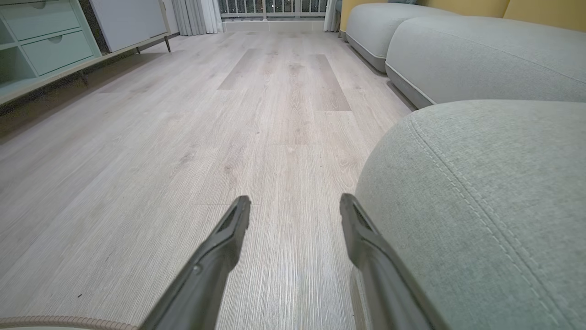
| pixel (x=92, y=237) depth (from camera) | 56.0cm |
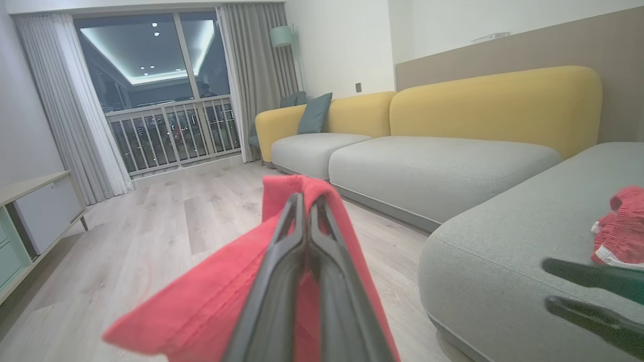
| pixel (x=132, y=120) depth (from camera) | 337.2cm |
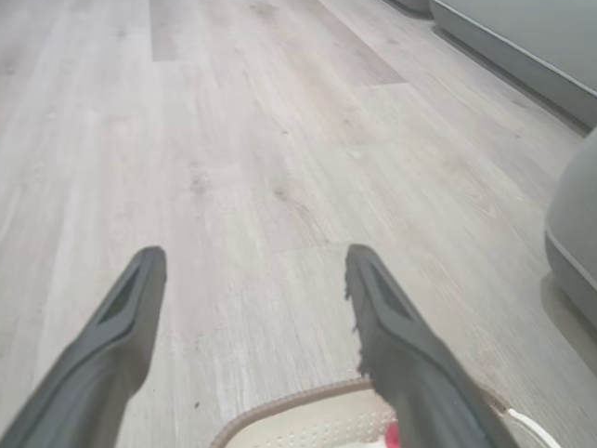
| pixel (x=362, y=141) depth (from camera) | 111.1cm |
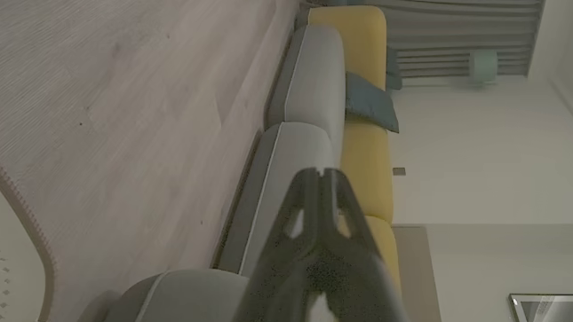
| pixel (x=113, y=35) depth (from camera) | 91.3cm |
